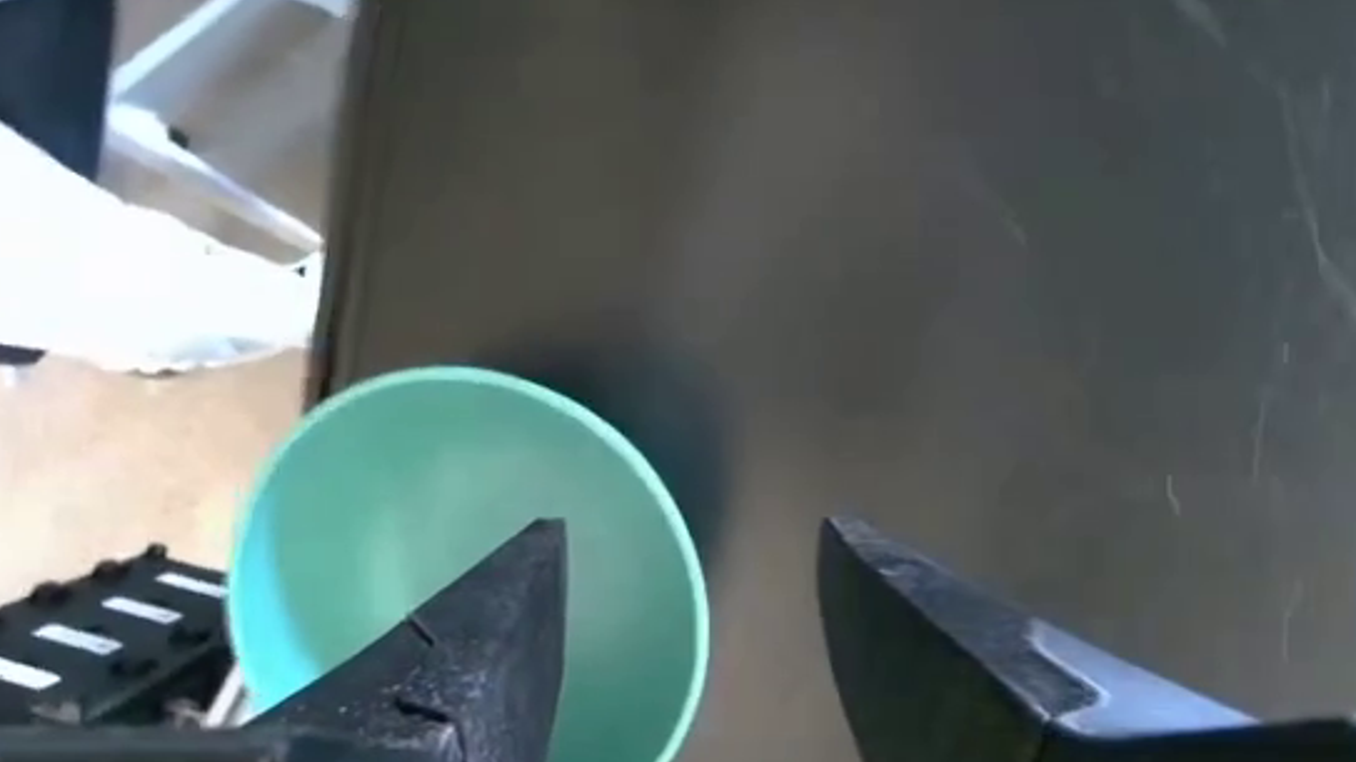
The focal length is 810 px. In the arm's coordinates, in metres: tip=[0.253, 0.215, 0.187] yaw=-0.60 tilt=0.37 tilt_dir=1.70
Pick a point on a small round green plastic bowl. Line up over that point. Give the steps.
Small round green plastic bowl: at (448, 453)
Where the gripper would land: (799, 435)
Error right in the image ≈ -0.115 m
Error up in the image ≈ -0.004 m
Image right, in the arm's axes = (cos(yaw), sin(yaw)) = (cos(-0.60), sin(-0.60)) = (0.825, -0.565)
Image up, in the arm's axes = (-sin(yaw), cos(yaw)) = (0.565, 0.825)
Move = error right · image right + error up · image up = -0.115 · (0.825, -0.565) + (-0.004) · (0.565, 0.825) = (-0.097, 0.062) m
Goal = tip + move = (0.253, 0.215) + (-0.097, 0.062) = (0.156, 0.277) m
Distance to move = √((-0.097)² + 0.062²) = 0.115 m
Lined up before moving (within 0.02 m)? 0.115 ≥ 0.02, so no
